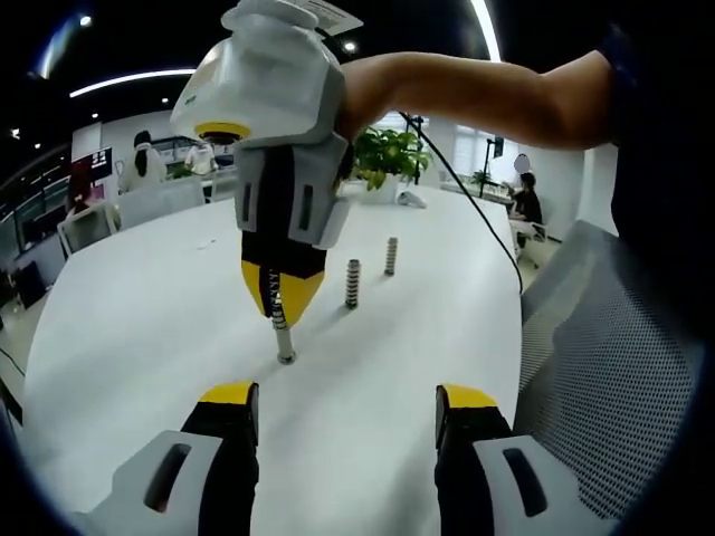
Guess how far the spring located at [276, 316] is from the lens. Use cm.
Roughly 17.0 centimetres from the viewpoint.
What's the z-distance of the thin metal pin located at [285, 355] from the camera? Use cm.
Close to 19.2 centimetres.
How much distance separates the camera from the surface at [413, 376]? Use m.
It's roughly 0.189 metres from the lens.
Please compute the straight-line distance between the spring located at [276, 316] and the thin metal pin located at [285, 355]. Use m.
0.045 metres
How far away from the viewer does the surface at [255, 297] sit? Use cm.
16.6 centimetres, roughly.
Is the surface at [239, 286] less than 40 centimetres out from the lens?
Yes.
